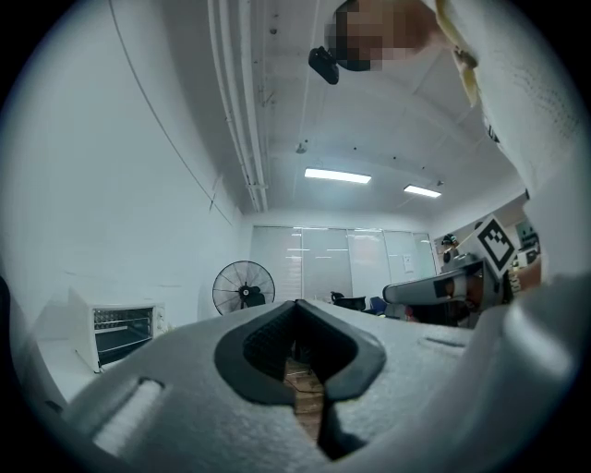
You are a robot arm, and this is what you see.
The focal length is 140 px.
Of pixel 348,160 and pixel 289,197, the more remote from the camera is pixel 289,197.
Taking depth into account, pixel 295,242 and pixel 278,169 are 164 centimeters apart.
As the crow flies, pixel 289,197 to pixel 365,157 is 194 centimeters.
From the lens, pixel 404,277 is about 286 centimeters away.
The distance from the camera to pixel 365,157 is 261 centimeters.
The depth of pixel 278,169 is 289 centimeters.
